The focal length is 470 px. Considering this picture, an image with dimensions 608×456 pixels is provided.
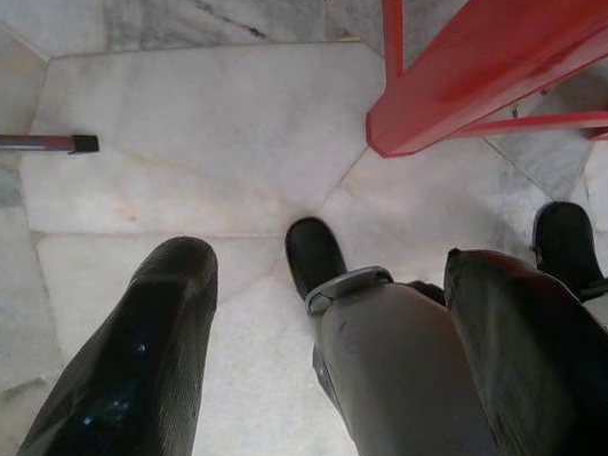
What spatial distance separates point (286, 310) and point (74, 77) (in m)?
0.426

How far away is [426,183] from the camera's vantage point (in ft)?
2.073

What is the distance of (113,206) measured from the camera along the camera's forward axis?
0.622 metres

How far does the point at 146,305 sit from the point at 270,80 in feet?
1.913

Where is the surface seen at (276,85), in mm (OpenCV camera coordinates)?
(-38, -192, 613)

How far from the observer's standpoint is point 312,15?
0.606 metres

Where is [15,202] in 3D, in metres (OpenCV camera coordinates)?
(-0.395, -0.034, 0.617)

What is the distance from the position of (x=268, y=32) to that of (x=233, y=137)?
5.78 inches

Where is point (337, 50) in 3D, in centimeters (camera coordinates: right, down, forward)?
(4.4, -23.7, 61.1)

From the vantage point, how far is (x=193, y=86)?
611mm

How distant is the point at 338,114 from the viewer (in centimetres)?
62.0

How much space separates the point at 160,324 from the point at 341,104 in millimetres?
584

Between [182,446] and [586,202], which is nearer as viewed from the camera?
[182,446]

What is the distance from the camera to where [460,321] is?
0.102m

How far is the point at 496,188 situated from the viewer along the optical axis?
2.083 ft

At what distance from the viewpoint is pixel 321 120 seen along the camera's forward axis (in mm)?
620

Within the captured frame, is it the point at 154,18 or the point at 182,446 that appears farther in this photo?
the point at 154,18

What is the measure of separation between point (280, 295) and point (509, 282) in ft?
1.874

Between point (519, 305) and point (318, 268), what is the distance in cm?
53.1

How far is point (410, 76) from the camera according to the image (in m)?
0.428

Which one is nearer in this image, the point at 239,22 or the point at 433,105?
the point at 433,105

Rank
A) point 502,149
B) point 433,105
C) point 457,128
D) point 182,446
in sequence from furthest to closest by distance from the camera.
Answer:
point 502,149
point 457,128
point 433,105
point 182,446

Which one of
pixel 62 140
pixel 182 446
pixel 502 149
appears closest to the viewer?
pixel 182 446
